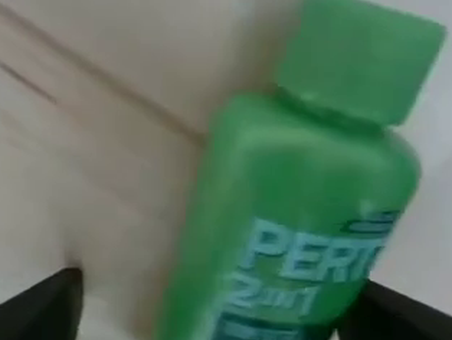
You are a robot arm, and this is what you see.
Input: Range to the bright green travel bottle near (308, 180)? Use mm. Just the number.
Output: 71
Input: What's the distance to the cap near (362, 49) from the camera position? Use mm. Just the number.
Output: 72
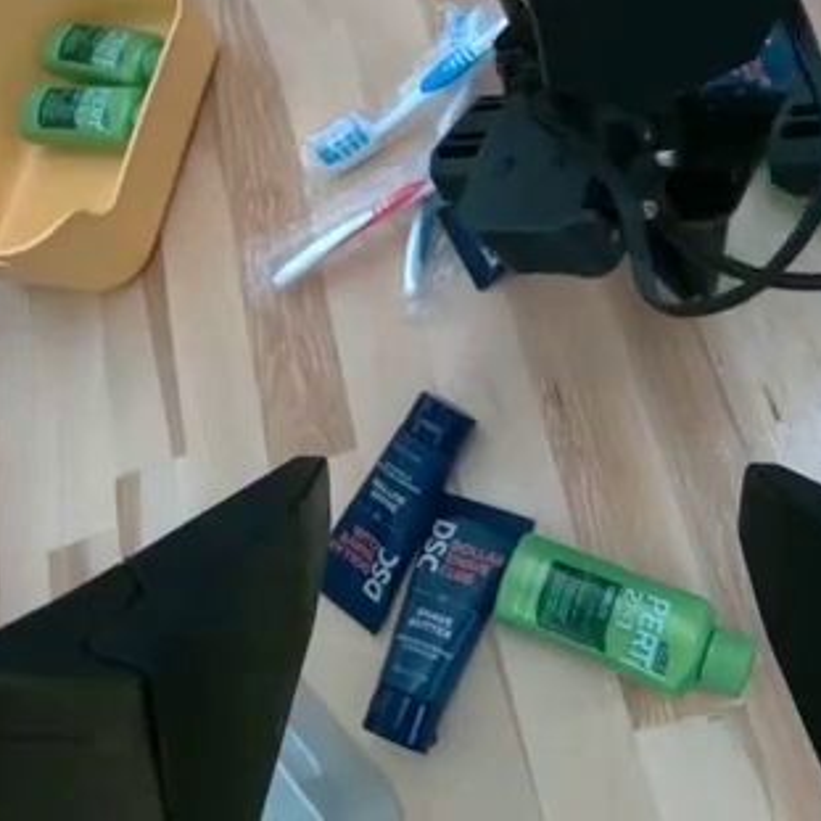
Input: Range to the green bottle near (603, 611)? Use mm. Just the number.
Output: 323
